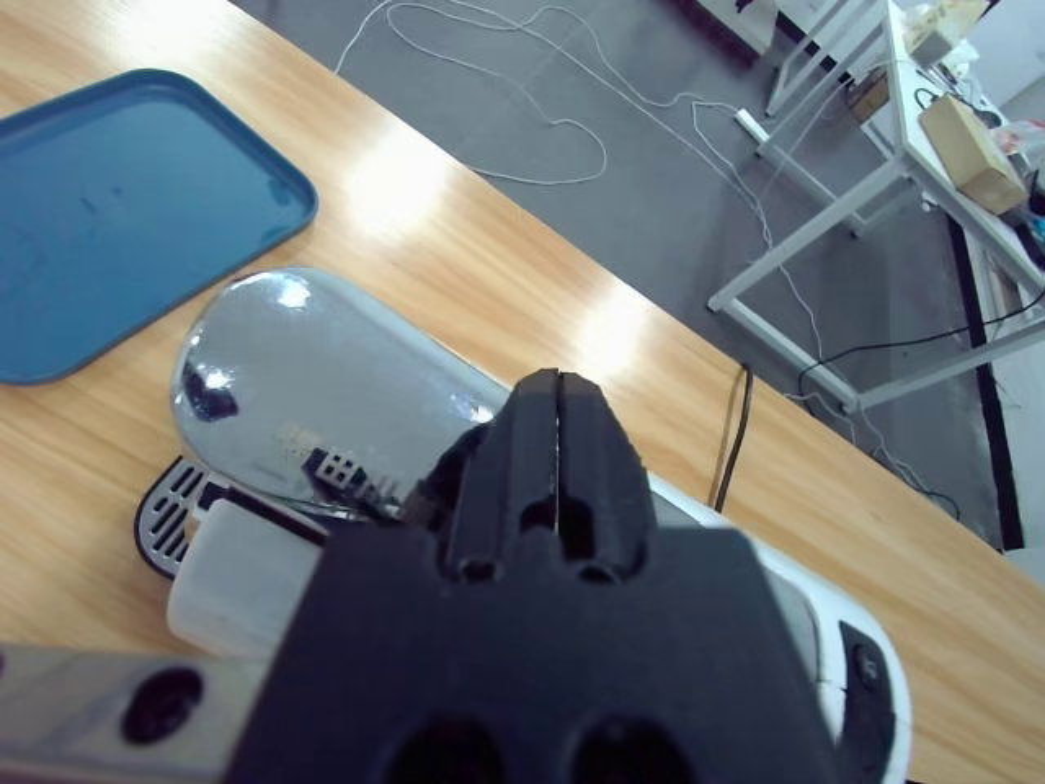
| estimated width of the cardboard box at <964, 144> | 13.8 cm |
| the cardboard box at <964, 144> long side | 33.2 cm |
